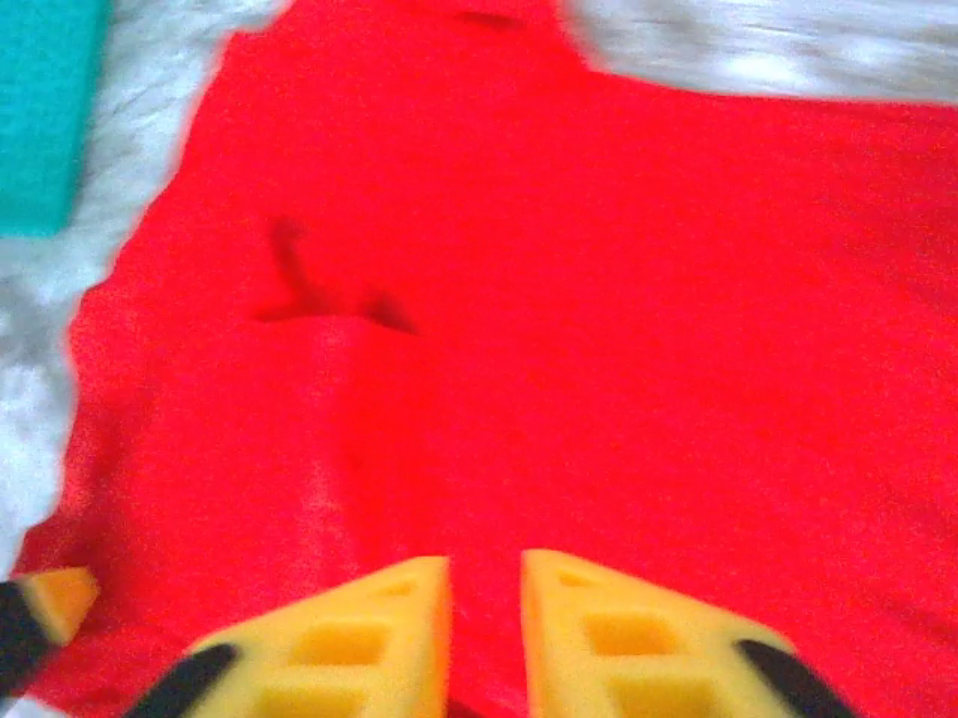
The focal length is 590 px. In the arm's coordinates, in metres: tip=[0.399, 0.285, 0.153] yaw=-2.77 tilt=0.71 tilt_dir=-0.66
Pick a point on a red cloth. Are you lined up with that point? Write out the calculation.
Red cloth: at (629, 301)
Going straight down, the gripper lands at: (631, 507)
Error right in the picture ≈ 0.003 m
Error up in the picture ≈ 0.075 m
Picture right, in the arm's axes = (cos(yaw), sin(yaw)) = (cos(-2.77), sin(-2.77)) = (-0.932, -0.363)
Picture up, in the arm's axes = (-sin(yaw), cos(yaw)) = (0.363, -0.932)
Move = error right × picture right + error up × picture up = 0.003 × (-0.932, -0.363) + 0.075 × (0.363, -0.932) = (0.024, -0.071) m
New position = tip + move = (0.399, 0.285) + (0.024, -0.071) = (0.423, 0.214) m
Distance to move = √(0.024² + (-0.071)²) = 0.075 m
Lined up (within 0.02 m)? 0.075 ≥ 0.02, so no
